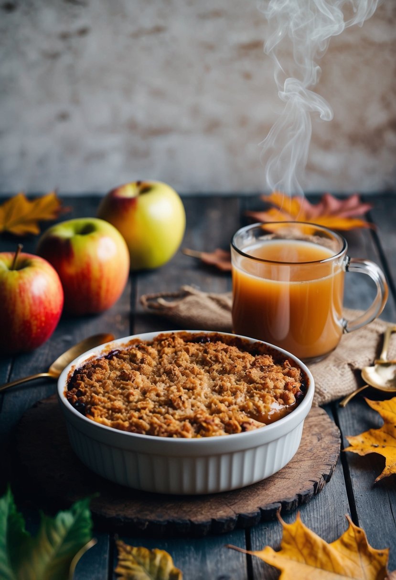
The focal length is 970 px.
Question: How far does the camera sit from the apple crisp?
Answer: 62.4 centimetres.

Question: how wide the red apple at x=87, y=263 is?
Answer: 8.2 centimetres.

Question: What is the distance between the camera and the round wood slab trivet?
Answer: 58.7 centimetres.

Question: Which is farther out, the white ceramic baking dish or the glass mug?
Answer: The glass mug.

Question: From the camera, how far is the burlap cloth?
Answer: 71.9 centimetres.

